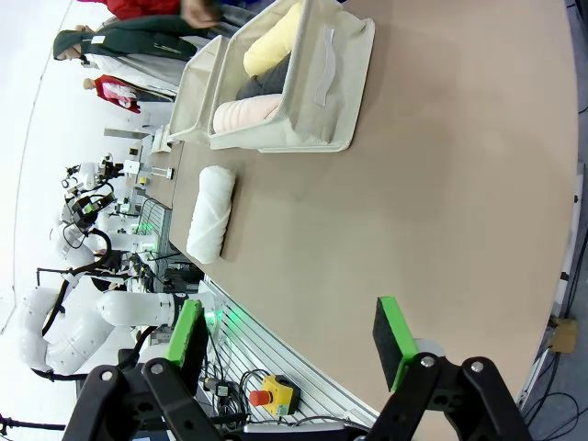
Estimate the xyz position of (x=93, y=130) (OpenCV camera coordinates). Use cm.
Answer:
(-297.4, -143.3, 414.6)

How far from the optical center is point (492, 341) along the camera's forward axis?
0.261 metres

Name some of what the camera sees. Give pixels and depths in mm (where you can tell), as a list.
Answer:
- dark grey towel (261, 89)
- pale yellow towel (272, 41): 481 mm
- cream-pink towel (243, 115): 501 mm
- white towel (211, 213): 710 mm

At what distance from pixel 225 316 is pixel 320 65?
0.867 meters

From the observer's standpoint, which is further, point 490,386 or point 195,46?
point 195,46

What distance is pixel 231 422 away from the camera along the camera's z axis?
77.0 centimetres

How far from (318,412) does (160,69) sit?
200.9 centimetres

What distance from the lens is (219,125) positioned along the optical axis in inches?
22.41

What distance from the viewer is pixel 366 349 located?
38.5cm

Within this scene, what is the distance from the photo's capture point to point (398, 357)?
112 mm

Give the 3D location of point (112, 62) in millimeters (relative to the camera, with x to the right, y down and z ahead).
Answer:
(-1125, -1019, 1662)

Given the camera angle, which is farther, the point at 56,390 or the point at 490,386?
the point at 56,390

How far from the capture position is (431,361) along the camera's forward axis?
0.100m

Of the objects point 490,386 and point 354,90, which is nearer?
point 490,386

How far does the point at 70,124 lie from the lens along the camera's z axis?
390.2 cm

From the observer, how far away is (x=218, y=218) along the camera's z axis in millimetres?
716

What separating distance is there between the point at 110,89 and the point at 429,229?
4.883 meters

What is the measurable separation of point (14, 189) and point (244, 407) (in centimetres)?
464.9
